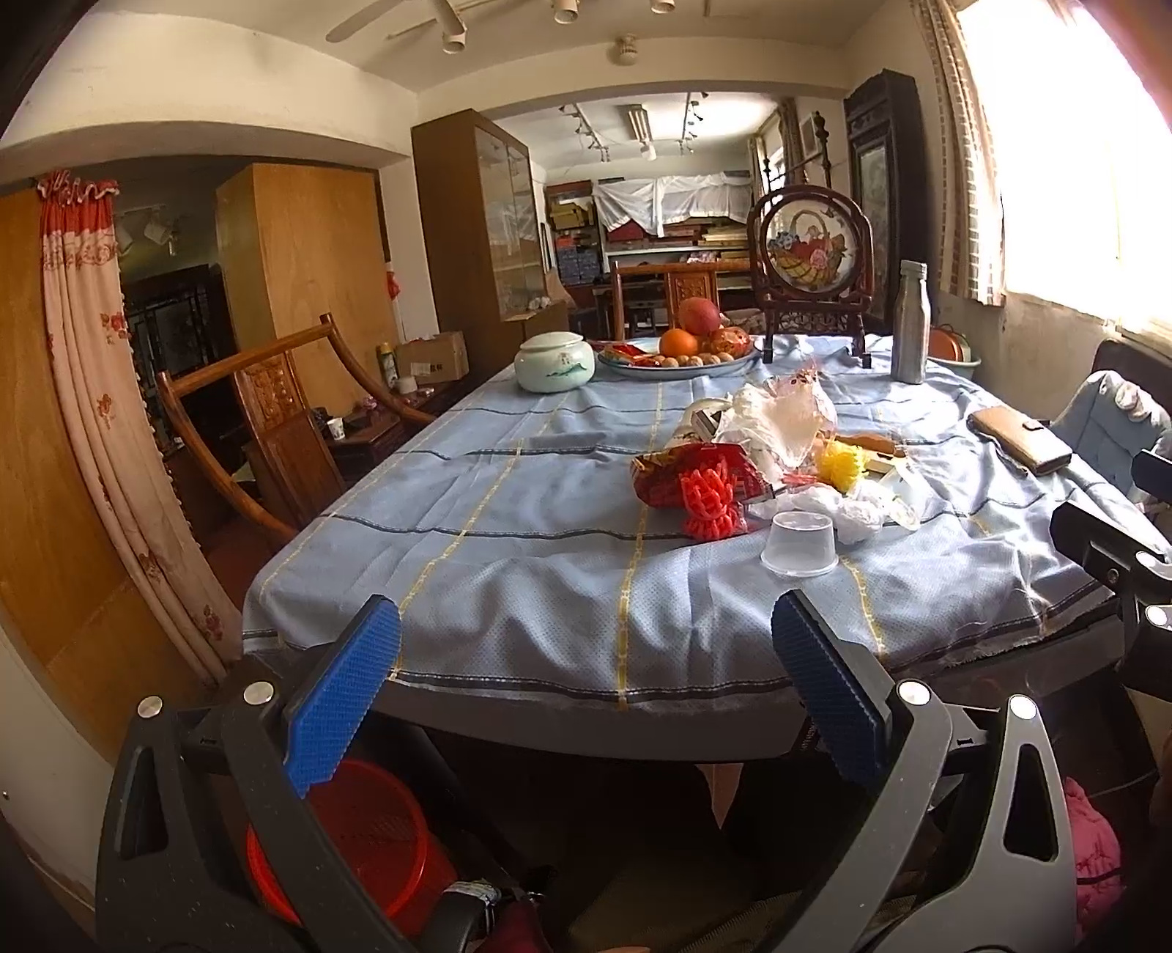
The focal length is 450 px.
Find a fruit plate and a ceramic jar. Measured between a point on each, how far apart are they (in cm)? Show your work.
Fruit plate: at (678, 352), depth ≈ 76.8 cm
Ceramic jar: at (554, 361), depth ≈ 70.8 cm
Gap across the image ≈ 21.7 cm
Depth gap = 76.8 − 70.8 = 6.0 cm
Straight-line distance = √(gap across the image² + depth gap²) = √(21.7² + 6.0²) = 22.5 cm
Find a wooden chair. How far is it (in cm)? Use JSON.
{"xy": [272, 411], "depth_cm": 80.3}
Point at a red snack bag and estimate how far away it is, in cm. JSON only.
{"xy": [685, 477], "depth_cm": 30.7}
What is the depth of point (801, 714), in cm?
19.7
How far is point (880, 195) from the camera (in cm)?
153.7
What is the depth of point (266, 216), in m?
1.42
